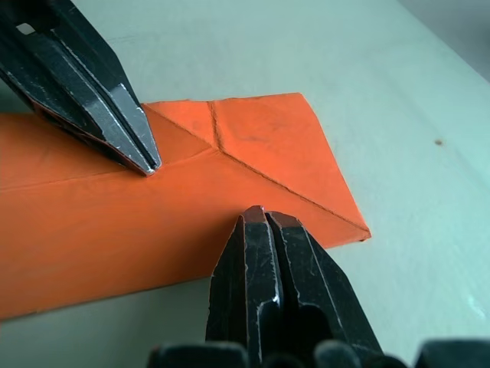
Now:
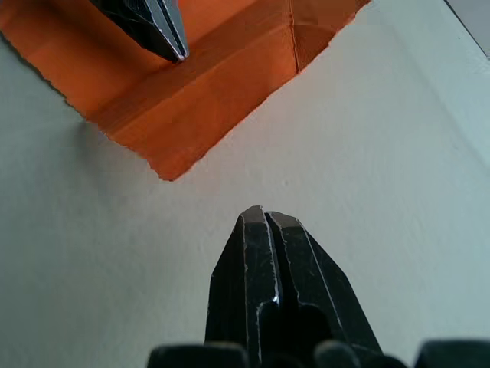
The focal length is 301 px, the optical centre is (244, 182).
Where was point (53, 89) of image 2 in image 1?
out of view
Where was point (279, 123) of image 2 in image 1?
out of view
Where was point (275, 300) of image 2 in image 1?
on the gripper
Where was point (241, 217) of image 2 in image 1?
on the gripper
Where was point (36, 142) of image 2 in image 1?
out of view
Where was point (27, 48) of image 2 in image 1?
out of view
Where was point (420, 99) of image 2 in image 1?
out of view
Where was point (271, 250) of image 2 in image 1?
on the gripper
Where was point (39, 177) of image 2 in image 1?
out of view
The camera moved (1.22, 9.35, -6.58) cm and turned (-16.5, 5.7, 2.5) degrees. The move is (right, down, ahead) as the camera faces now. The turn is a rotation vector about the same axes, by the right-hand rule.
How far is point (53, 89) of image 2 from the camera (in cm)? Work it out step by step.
Same point in image 1: out of view, so can't triangulate
Depth ≈ 14.3 cm
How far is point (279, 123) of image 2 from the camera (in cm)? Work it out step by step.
Same point in image 1: out of view, so can't triangulate
Depth ≈ 16.2 cm
